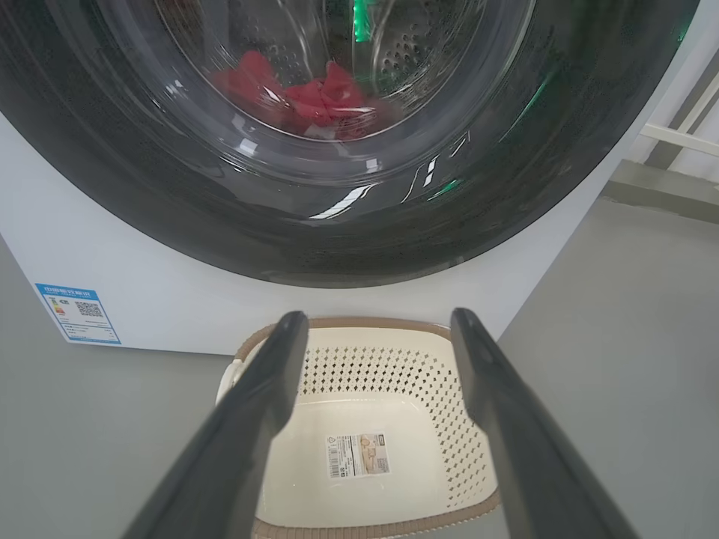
Question: In the actual world, pixel (705, 479) is how far from pixel (135, 148)? Use millimeters. Digits only.
Answer: 865

Question: Estimate the camera's range to pixel (135, 148). Use millimeters. Digits only.
Answer: 290

Question: What depth would a depth sensor at the camera report for pixel (248, 182)? Use millimeters. Digits only.
Answer: 326

Question: Does pixel (705, 479) appear closer to the camera than pixel (530, 177) in this picture?
Answer: No

